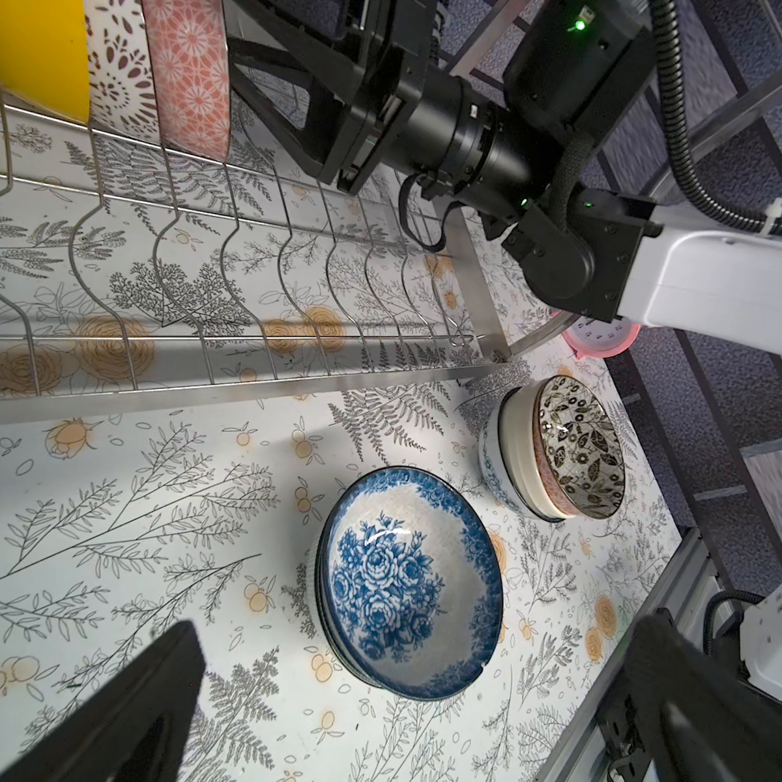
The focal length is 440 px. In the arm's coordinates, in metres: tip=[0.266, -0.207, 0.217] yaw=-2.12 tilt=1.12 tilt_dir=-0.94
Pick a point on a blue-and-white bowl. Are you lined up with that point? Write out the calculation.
Blue-and-white bowl: pixel (408, 582)
Where the gripper would land, going straight down: (178, 650)
Offset right in the picture ~ 0.127 m
Offset up in the picture ~ 0.038 m
Picture right, in the arm's axes = (cos(yaw), sin(yaw)) = (cos(-2.12), sin(-2.12)) = (-0.522, -0.853)
Picture up, in the arm's axes = (-sin(yaw), cos(yaw)) = (0.853, -0.522)
Move = offset right * picture right + offset up * picture up = 0.127 * (-0.522, -0.853) + 0.038 * (0.853, -0.522) = (-0.034, -0.128) m
Target = tip + move = (0.266, -0.207) + (-0.034, -0.128) = (0.232, -0.335) m
Length of the move = sqrt((-0.034)**2 + (-0.128)**2) = 0.132 m
Lined up (within 0.02 m)? 0.132 >= 0.02, so no
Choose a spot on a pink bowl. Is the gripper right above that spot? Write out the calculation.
Pink bowl: pixel (192, 74)
Where the gripper would land, going straight down: (178, 650)
Offset right in the picture ~ -0.080 m (as if seen from straight overhead; perspective puts the point's pixel right of the landing spot)
Offset up in the picture ~ 0.245 m
Picture right, in the arm's axes = (cos(yaw), sin(yaw)) = (cos(-2.12), sin(-2.12)) = (-0.522, -0.853)
Picture up, in the arm's axes = (-sin(yaw), cos(yaw)) = (0.853, -0.522)
Move = offset right * picture right + offset up * picture up = -0.080 * (-0.522, -0.853) + 0.245 * (0.853, -0.522) = (0.251, -0.060) m
Target = tip + move = (0.266, -0.207) + (0.251, -0.060) = (0.517, -0.267) m
Length of the move = sqrt(0.251**2 + (-0.060)**2) = 0.258 m
Lined up (within 0.02 m)? 0.258 >= 0.02, so no
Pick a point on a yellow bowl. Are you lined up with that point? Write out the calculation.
Yellow bowl: pixel (16, 47)
Where the gripper would land, going straight down: (178, 650)
Offset right in the picture ~ -0.143 m
Offset up in the picture ~ 0.218 m
Picture right, in the arm's axes = (cos(yaw), sin(yaw)) = (cos(-2.12), sin(-2.12)) = (-0.522, -0.853)
Picture up, in the arm's axes = (-sin(yaw), cos(yaw)) = (0.853, -0.522)
Move = offset right * picture right + offset up * picture up = -0.143 * (-0.522, -0.853) + 0.218 * (0.853, -0.522) = (0.261, 0.008) m
Target = tip + move = (0.266, -0.207) + (0.261, 0.008) = (0.527, -0.199) m
Length of the move = sqrt(0.261**2 + 0.008**2) = 0.261 m
Lined up (within 0.02 m)? 0.261 >= 0.02, so no
